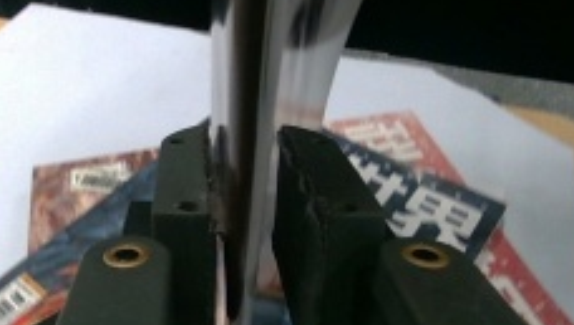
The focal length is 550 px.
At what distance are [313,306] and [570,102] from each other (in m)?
1.716

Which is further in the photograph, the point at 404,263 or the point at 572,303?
the point at 572,303

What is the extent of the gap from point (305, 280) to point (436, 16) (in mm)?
1182

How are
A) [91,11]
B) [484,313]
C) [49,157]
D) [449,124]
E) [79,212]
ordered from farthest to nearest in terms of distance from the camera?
[91,11], [449,124], [49,157], [79,212], [484,313]

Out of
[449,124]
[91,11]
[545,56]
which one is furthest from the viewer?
[91,11]

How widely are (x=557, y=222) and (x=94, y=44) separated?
39.4cm

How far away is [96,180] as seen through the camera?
329mm

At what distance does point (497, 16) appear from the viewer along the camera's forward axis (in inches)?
45.88

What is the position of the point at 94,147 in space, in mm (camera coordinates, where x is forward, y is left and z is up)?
(385, 141, 11)

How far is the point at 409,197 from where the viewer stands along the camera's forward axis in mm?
325

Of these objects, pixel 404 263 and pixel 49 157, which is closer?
pixel 404 263

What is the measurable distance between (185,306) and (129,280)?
1.7 cm

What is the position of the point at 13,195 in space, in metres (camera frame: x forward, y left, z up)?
(0.345, 0.184, -0.022)

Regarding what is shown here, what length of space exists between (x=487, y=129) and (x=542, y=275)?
129 millimetres

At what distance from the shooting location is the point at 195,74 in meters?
0.460

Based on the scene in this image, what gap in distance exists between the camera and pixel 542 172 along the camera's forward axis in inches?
15.52

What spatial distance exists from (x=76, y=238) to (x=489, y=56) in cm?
112.0

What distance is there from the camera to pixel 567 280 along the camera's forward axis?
32.9 centimetres

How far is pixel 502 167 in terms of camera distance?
395 millimetres

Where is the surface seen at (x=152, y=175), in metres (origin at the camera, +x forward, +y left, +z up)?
(0.322, 0.081, -0.008)

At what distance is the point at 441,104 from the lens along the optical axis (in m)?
0.443

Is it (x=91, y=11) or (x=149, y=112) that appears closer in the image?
(x=149, y=112)

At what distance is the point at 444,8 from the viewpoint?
117.0 cm
